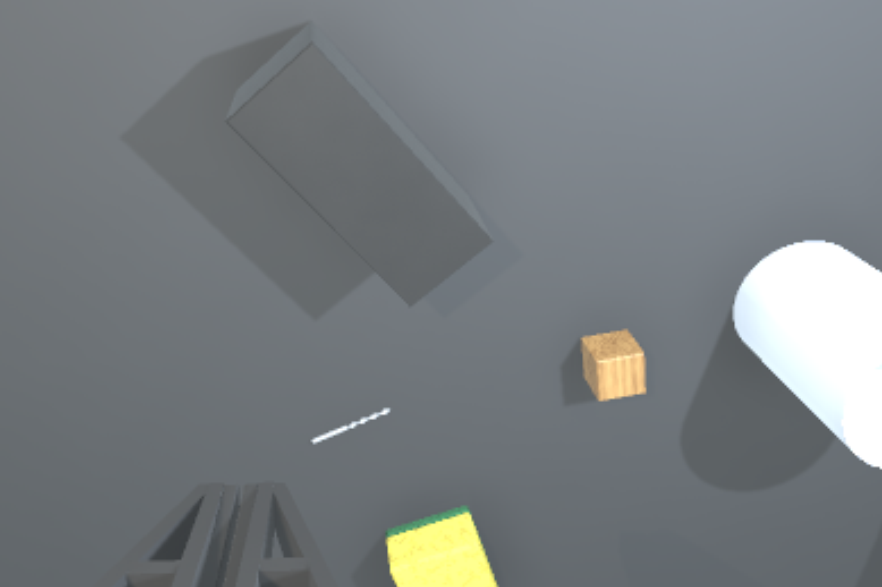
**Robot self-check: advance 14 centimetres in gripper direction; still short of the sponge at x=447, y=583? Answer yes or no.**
yes

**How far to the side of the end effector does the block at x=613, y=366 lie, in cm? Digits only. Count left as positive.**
-17.7

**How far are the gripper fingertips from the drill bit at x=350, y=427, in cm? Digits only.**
38.8

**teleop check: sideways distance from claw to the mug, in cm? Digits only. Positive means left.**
-27.7

